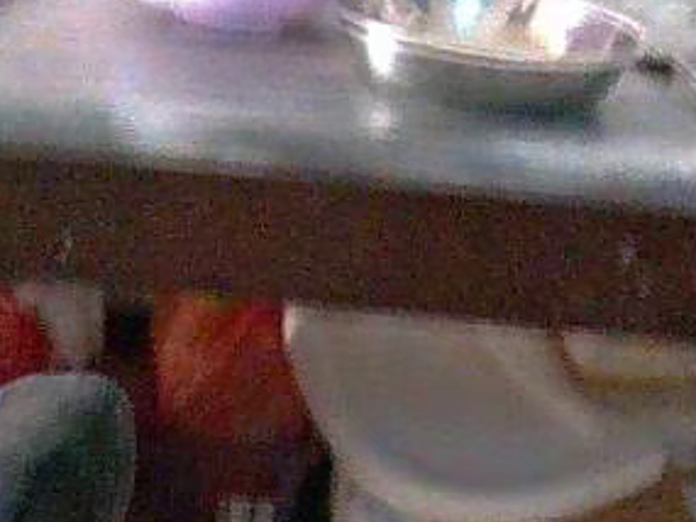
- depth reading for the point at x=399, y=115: 0.38 meters.
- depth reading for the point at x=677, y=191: 0.37 meters.
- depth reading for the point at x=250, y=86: 0.39 meters.
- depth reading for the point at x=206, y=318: 0.95 meters.
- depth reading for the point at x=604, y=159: 0.37 meters.
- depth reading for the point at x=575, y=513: 0.85 meters.
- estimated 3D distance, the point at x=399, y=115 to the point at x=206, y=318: 0.59 meters.
